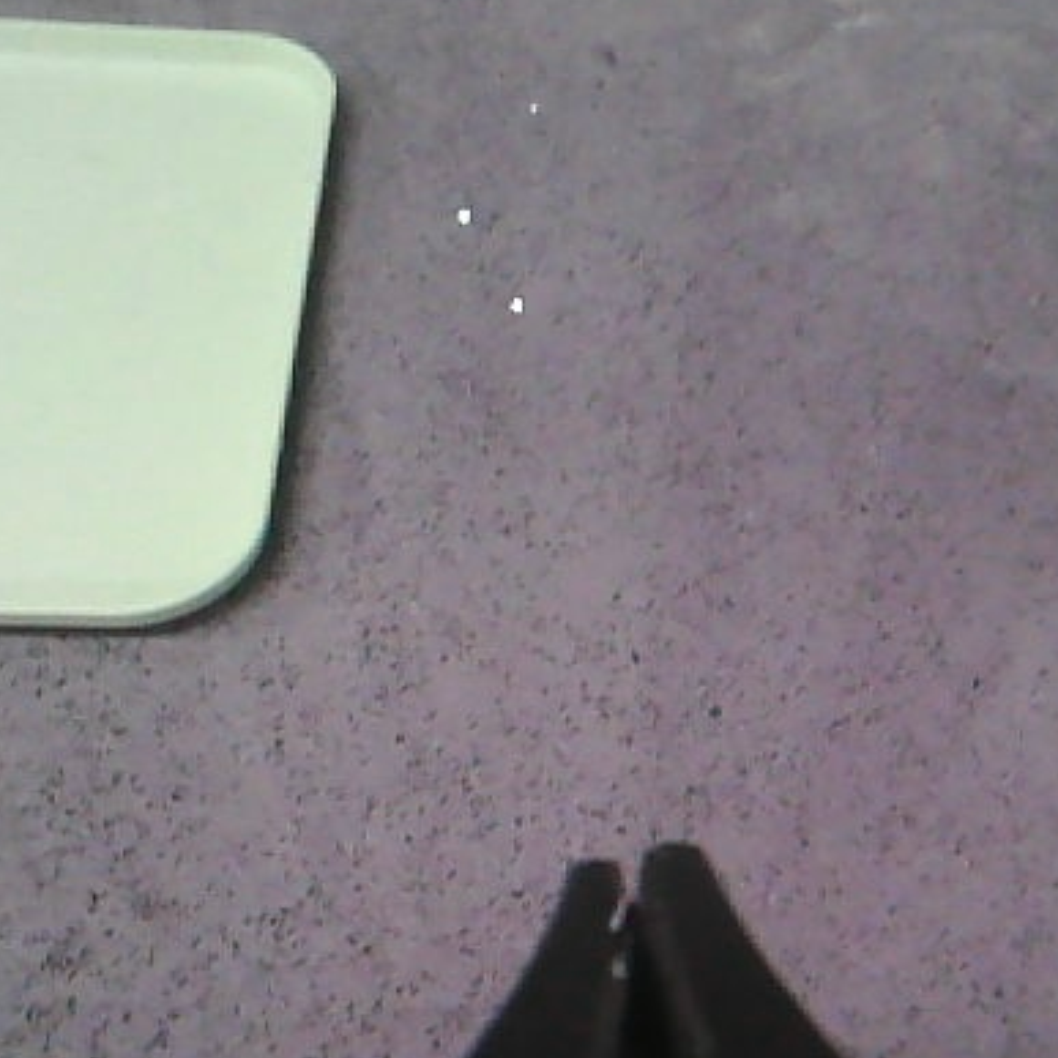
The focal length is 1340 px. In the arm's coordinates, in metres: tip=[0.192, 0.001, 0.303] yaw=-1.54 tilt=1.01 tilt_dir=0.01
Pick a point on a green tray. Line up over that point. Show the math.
Green tray: pixel (36, 231)
Spot straight below the gripper: below the image
Offset right in the image ≈ -0.192 m
Offset up in the image ≈ 0.317 m
Image right, in the arm's axes = (cos(yaw), sin(yaw)) = (cos(-1.54), sin(-1.54)) = (0.031, -1.000)
Image up, in the arm's axes = (-sin(yaw), cos(yaw)) = (1.000, 0.031)
Move = offset right * image right + offset up * image up = -0.192 * (0.031, -1.000) + 0.317 * (1.000, 0.031) = (0.311, 0.202) m
Goal = tip + move = (0.192, 0.001) + (0.311, 0.202) = (0.503, 0.203) m
Length of the move = sqrt(0.311^2 + 0.202^2) = 0.371 m
Already lined up (within 0.02 m)? 0.371 >= 0.02, so no
